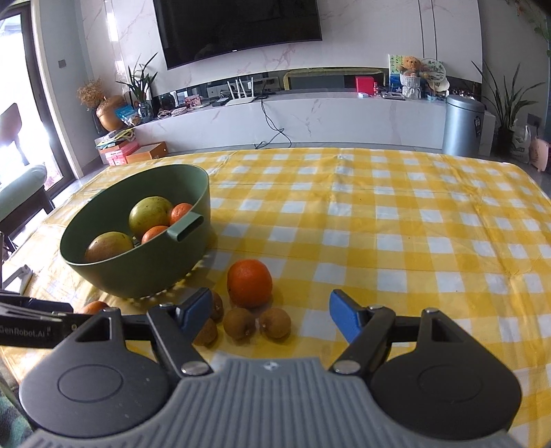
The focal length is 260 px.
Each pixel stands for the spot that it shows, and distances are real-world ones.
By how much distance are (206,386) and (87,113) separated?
10.176 ft

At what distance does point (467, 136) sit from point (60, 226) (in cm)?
177.9

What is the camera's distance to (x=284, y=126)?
1626 millimetres

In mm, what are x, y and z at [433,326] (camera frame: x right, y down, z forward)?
(56, 33, 73)

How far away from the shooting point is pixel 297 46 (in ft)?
4.781

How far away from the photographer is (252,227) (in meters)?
0.328

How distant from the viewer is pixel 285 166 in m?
0.456

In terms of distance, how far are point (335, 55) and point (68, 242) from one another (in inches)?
72.64

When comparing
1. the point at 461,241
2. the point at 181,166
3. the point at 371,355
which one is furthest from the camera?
the point at 181,166

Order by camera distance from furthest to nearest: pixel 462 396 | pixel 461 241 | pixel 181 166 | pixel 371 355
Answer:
pixel 181 166, pixel 461 241, pixel 371 355, pixel 462 396

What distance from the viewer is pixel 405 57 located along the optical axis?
1264 mm

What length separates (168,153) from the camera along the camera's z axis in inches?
78.09

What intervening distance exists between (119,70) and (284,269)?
2628 millimetres

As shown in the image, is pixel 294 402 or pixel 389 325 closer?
pixel 294 402

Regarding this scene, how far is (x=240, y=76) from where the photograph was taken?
1696 millimetres

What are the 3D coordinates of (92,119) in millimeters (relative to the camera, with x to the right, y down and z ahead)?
(-1951, -1227, 2114)

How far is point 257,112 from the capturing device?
1.610 metres

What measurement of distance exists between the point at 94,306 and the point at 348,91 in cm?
185.4

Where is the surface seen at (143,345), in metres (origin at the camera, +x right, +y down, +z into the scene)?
(-0.114, 0.101, 0.194)

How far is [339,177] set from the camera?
15.69 inches

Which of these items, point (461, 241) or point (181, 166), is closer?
point (461, 241)

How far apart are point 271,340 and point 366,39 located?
1.879 meters

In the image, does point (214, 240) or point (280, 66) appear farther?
point (280, 66)
